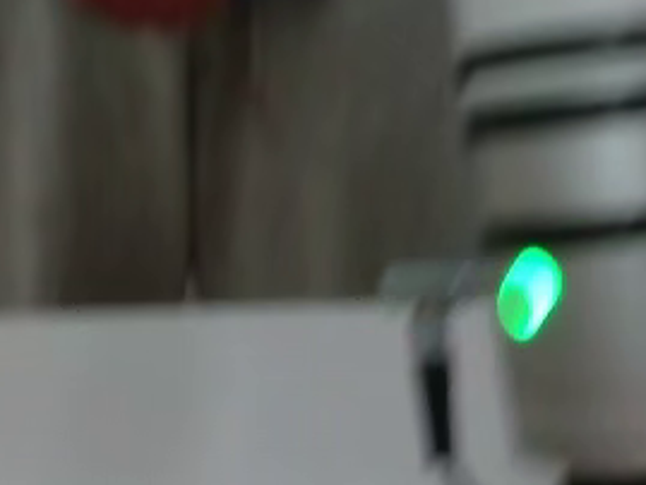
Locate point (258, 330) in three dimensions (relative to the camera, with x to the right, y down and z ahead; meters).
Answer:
(-0.032, 0.044, 0.724)

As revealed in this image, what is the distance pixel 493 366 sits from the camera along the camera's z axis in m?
0.70

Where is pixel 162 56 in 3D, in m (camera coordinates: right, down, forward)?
(-0.111, -0.129, 1.006)

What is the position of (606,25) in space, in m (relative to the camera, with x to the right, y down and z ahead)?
(0.058, -0.045, 0.297)

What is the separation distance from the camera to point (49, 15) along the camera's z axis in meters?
0.97

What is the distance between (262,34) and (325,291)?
0.659 ft

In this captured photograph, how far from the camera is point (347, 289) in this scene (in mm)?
1079

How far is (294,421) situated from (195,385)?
0.06m

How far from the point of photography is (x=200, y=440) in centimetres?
63.6

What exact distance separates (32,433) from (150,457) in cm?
5.6

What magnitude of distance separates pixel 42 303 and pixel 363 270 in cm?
23.6

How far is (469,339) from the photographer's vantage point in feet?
2.38

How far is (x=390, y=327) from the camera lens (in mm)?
730

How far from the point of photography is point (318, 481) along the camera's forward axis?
61.0 centimetres

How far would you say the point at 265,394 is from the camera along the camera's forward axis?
2.204 ft

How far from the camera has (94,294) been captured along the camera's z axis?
108.5cm
